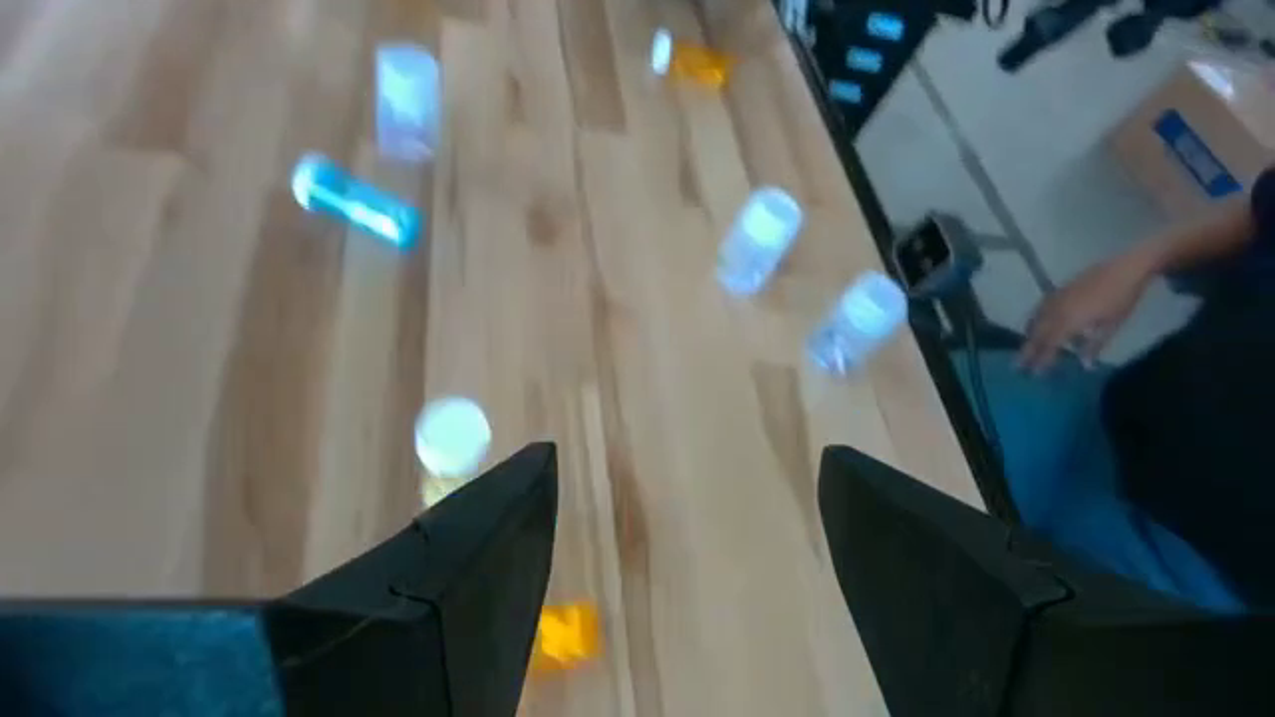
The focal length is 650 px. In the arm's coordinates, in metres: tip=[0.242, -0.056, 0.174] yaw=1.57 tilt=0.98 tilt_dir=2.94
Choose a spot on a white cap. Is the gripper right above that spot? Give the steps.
White cap: pixel (453, 431)
Where the gripper would land: (531, 668)
Error right in the image ≈ -0.046 m
Error up in the image ≈ 0.069 m
Image right, in the arm's axes = (cos(yaw), sin(yaw)) = (cos(1.57), sin(1.57)) = (0.001, 1.000)
Image up, in the arm's axes = (-sin(yaw), cos(yaw)) = (-1.000, 0.001)
Move = error right * image right + error up * image up = -0.046 * (0.001, 1.000) + 0.069 * (-1.000, 0.001) = (-0.069, -0.046) m
New position = tip + move = (0.242, -0.056) + (-0.069, -0.046) = (0.173, -0.102) m
Distance to move = sqrt((-0.069)^2 + (-0.046)^2) = 0.083 m
Lined up (within 0.02 m)? 0.083 >= 0.02, so no
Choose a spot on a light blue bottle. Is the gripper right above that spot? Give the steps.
Light blue bottle: pixel (329, 192)
Where the gripper would land: (531, 668)
Error right in the image ≈ -0.133 m
Error up in the image ≈ 0.221 m
Image right, in the arm's axes = (cos(yaw), sin(yaw)) = (cos(1.57), sin(1.57)) = (0.001, 1.000)
Image up, in the arm's axes = (-sin(yaw), cos(yaw)) = (-1.000, 0.001)
Move = error right * image right + error up * image up = -0.133 * (0.001, 1.000) + 0.221 * (-1.000, 0.001) = (-0.221, -0.133) m
New position = tip + move = (0.242, -0.056) + (-0.221, -0.133) = (0.021, -0.189) m
Distance to move = sqrt((-0.221)^2 + (-0.133)^2) = 0.258 m
Lined up (within 0.02 m)? 0.258 >= 0.02, so no
